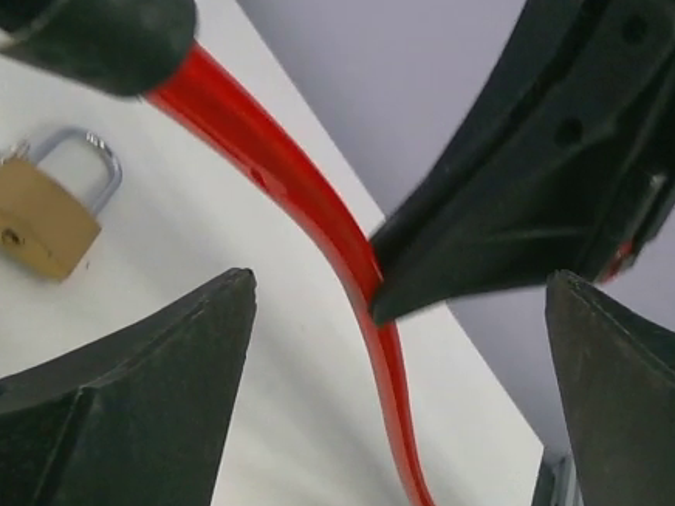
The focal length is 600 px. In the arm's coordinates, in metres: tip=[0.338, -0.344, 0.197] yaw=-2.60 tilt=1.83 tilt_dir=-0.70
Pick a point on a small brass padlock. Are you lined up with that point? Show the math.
Small brass padlock: at (22, 208)
Going straight down, the gripper lands: below the picture
Error right in the picture ≈ -0.083 m
Error up in the picture ≈ 0.128 m
Picture right, in the arm's axes = (cos(yaw), sin(yaw)) = (cos(-2.60), sin(-2.60)) = (-0.857, -0.516)
Picture up, in the arm's axes = (-sin(yaw), cos(yaw)) = (0.516, -0.857)
Move = error right · picture right + error up · picture up = -0.083 · (-0.857, -0.516) + 0.128 · (0.516, -0.857) = (0.137, -0.067) m
Goal = tip + move = (0.338, -0.344) + (0.137, -0.067) = (0.475, -0.411) m
Distance to move = √(0.137² + (-0.067)²) = 0.153 m
Lined up (within 0.02 m)? 0.153 ≥ 0.02, so no
